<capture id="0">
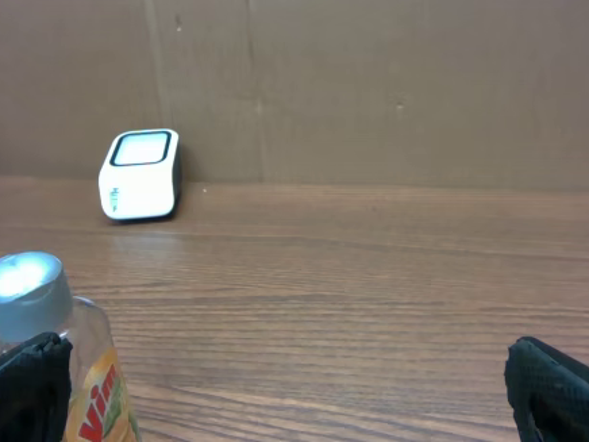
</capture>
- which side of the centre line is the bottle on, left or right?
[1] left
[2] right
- [1]
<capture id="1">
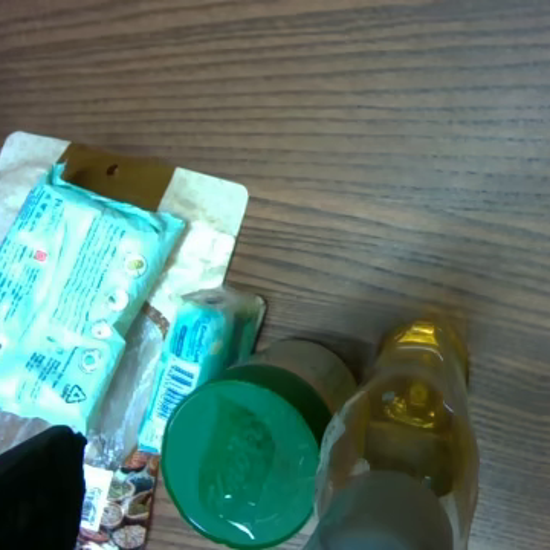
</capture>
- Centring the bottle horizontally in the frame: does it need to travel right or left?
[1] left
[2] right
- [1]
